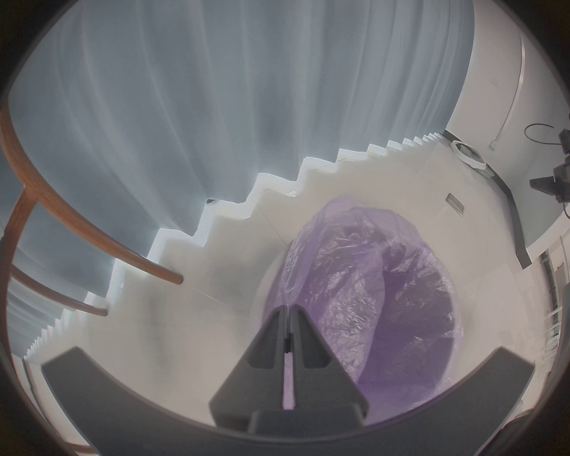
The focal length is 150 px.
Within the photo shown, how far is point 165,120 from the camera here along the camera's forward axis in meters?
0.236

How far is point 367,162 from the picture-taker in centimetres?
64.8

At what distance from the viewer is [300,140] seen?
0.387 metres

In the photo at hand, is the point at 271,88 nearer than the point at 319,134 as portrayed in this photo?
Yes

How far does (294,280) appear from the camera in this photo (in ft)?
0.353

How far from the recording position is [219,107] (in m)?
0.224

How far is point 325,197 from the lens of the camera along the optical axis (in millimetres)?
520

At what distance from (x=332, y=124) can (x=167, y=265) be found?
2.342ft

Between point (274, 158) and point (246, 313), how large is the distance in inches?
17.71

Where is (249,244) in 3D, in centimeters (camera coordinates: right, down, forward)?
(-9.8, 4.6, 42.7)

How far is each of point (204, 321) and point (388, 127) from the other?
1.074 meters

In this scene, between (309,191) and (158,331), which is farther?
(309,191)

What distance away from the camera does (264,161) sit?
0.488 meters

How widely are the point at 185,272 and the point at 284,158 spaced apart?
451 millimetres

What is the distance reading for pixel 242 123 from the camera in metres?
0.327

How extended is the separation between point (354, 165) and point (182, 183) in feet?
2.212

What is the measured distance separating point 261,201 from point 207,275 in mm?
291

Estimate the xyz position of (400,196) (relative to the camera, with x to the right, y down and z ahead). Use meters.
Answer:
(0.469, -0.130, 0.521)

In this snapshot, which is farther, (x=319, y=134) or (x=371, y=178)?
(x=371, y=178)

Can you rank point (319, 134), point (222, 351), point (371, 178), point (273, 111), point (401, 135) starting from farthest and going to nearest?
point (401, 135) → point (371, 178) → point (319, 134) → point (273, 111) → point (222, 351)

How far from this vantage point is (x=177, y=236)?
0.448 meters

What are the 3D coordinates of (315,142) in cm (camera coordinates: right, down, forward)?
(12.0, -33.2, 53.8)

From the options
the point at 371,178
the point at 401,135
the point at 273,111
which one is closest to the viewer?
the point at 273,111
